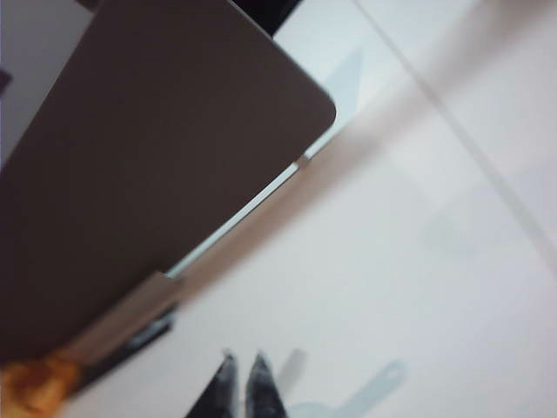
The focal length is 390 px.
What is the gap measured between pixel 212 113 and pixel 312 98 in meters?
0.139

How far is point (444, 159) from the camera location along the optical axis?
0.403 metres

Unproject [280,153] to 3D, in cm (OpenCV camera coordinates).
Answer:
(-0.4, -8.3, 60.5)

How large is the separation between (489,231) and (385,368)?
0.144 metres

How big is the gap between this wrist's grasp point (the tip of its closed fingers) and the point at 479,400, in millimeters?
245

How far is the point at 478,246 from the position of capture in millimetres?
329

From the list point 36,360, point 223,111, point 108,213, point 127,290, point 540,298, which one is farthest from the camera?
point 36,360

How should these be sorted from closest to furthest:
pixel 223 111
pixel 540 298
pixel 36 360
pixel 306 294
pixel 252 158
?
pixel 540 298
pixel 306 294
pixel 223 111
pixel 252 158
pixel 36 360

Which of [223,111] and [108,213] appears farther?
[108,213]

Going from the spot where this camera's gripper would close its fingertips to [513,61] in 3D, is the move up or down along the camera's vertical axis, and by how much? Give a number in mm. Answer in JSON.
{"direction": "up", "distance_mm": 181}

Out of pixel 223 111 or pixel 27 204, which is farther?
pixel 27 204

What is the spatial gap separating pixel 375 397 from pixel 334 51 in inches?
23.81

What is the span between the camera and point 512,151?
0.346m

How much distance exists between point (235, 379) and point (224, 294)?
150mm

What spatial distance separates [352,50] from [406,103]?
9.22 inches

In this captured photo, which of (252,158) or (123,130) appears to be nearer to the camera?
(123,130)

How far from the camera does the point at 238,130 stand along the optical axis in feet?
1.880

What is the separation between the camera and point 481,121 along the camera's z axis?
1.274 feet

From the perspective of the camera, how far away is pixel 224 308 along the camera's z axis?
58.1cm

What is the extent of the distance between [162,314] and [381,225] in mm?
478

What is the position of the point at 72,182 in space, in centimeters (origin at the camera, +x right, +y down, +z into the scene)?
(-32.3, -3.9, 60.9)

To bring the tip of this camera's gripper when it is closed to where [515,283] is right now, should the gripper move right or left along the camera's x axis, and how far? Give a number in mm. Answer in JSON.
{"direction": "right", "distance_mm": 179}

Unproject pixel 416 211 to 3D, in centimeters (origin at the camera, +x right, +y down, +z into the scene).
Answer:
(13.4, 0.3, 39.9)

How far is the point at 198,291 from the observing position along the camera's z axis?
0.672m

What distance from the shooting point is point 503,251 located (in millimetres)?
311

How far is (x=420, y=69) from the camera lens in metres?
0.504

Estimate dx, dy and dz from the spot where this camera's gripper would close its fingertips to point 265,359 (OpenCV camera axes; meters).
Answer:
(-0.011, 0.137, 0.360)
